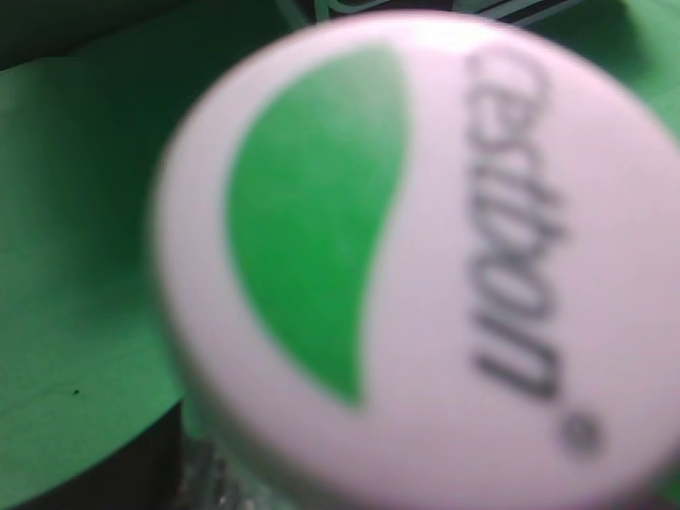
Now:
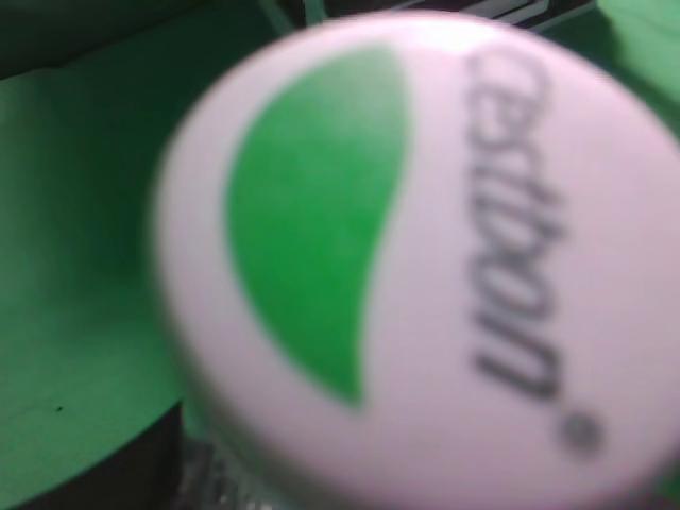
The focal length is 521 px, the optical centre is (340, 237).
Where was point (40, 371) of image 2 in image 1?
[46, 360]
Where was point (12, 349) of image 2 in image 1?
[17, 338]
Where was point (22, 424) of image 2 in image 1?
[28, 414]
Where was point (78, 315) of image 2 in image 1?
[83, 304]
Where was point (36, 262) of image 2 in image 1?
[41, 252]
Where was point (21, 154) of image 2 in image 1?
[26, 143]
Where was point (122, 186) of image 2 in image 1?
[127, 175]
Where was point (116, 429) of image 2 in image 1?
[121, 419]
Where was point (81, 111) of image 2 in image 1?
[86, 99]
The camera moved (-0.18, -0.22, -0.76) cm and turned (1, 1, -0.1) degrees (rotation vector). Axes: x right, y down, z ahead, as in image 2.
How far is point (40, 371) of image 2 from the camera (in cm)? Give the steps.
Same point in image 1: (46, 360)
Lens distortion: small
Without the rotation = (46, 360) rotated by (-1, -1, 0.1) degrees = (32, 370)
Shift in x = 32 − 40 = -8 px, too small to triangulate
Depth ≈ 39.9 cm
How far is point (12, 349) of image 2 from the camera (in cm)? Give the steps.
Same point in image 1: (17, 338)
Lens distortion: small
Without the rotation = (17, 338) rotated by (-1, -1, 0.1) degrees = (3, 348)
Shift in x = 3 − 12 = -9 px, too small to triangulate
Depth ≈ 41.0 cm
